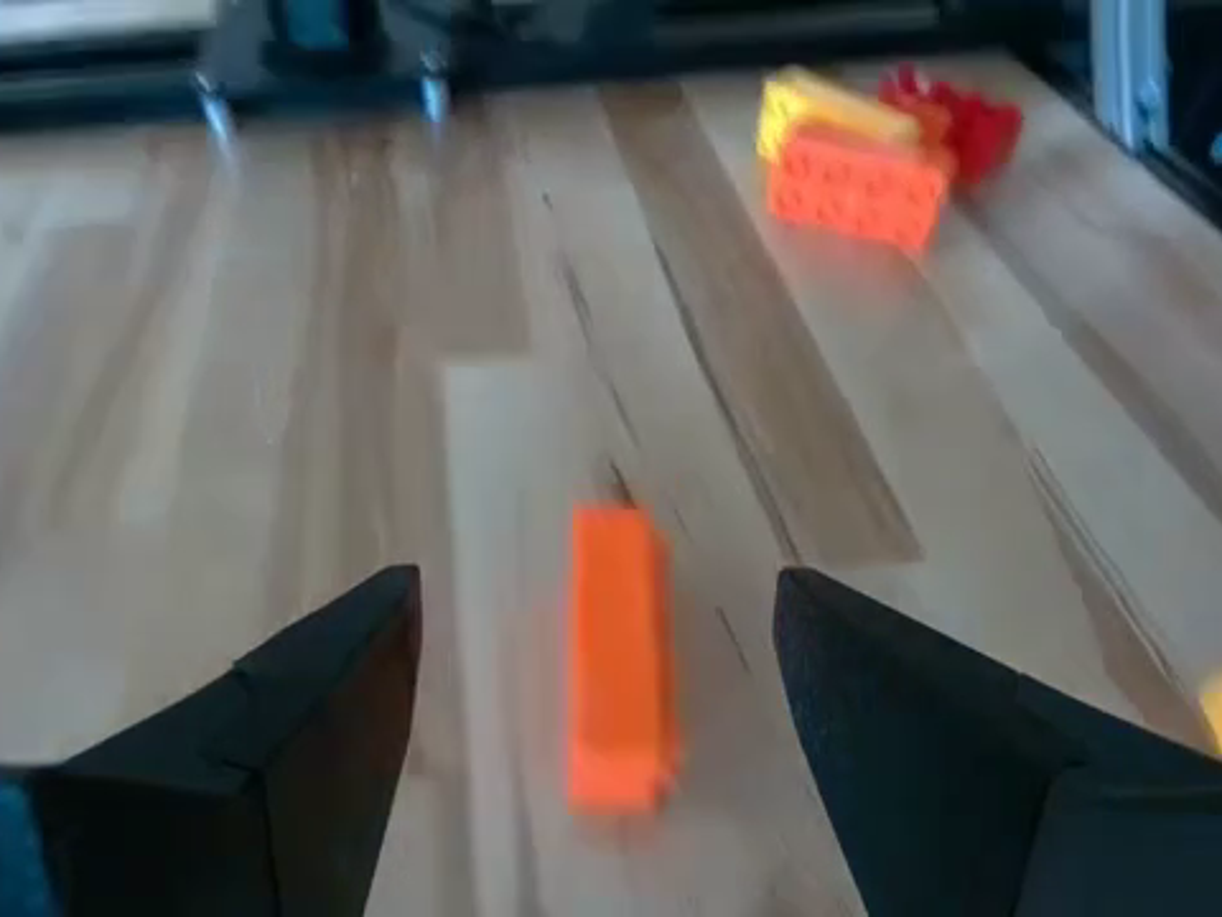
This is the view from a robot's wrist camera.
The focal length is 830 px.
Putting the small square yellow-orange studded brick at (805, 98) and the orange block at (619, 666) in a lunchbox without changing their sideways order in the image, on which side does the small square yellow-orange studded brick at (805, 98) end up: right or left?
right
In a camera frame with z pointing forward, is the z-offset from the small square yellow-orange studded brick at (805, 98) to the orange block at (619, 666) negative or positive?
negative
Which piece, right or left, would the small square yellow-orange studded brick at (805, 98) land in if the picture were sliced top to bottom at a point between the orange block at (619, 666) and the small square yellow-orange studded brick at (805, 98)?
right
